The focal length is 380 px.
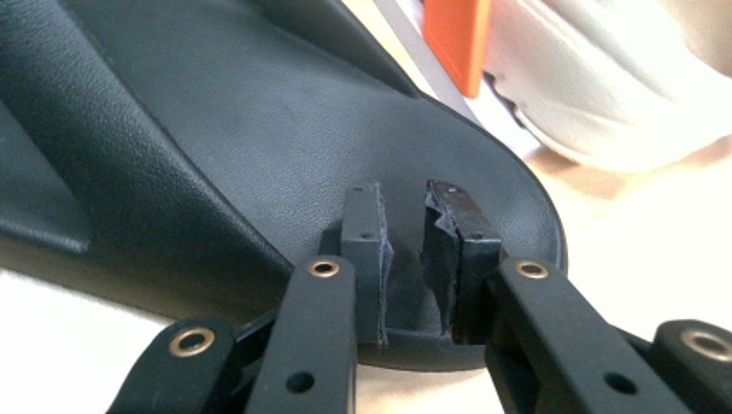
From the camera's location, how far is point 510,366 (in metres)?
0.067

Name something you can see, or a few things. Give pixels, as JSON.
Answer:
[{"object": "slipper", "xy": [214, 130]}]

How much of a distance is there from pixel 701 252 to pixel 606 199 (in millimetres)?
55

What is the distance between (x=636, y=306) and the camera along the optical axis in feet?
0.510

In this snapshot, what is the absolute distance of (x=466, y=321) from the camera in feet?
0.254

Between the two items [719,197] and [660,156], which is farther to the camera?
[719,197]

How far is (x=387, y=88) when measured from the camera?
153 millimetres

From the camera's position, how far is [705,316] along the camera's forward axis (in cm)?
16.4

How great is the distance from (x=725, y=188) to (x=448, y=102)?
6.74 inches

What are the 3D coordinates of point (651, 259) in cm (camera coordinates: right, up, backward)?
(13.0, -2.4, -16.9)

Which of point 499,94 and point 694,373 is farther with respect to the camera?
point 499,94

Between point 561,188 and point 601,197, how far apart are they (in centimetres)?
2.3

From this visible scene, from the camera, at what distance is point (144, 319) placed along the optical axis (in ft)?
0.343

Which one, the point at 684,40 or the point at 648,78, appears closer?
the point at 648,78

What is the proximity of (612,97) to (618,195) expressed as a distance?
2.65 inches

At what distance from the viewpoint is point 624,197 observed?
18.0 cm

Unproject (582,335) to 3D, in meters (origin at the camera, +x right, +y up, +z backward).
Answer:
(0.032, -0.019, -0.055)

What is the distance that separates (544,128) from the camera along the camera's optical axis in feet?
0.508
